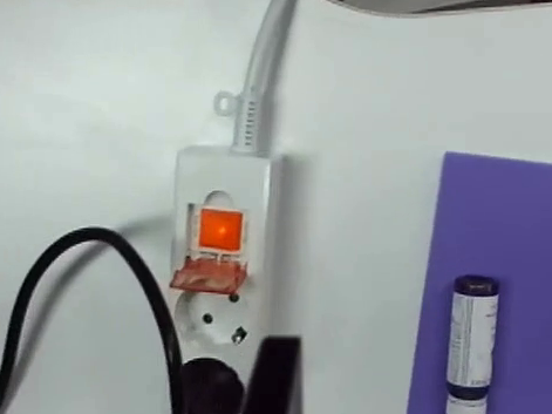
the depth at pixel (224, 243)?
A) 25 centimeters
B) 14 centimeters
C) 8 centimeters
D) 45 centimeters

D

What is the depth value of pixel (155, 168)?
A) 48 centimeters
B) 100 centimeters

A

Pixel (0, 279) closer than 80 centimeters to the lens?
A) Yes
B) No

A

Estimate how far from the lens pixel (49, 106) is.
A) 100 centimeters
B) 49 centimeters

B

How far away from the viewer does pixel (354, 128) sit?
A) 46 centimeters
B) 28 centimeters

A

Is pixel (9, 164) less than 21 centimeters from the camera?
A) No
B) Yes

A

